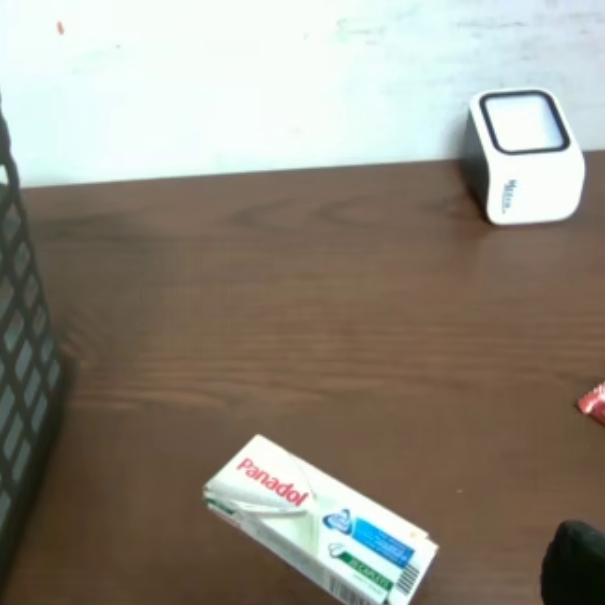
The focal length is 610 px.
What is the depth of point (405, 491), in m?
0.377
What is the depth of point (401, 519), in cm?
33.6
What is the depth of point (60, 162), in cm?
67.8
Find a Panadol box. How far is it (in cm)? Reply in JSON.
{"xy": [341, 540], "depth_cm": 32.7}
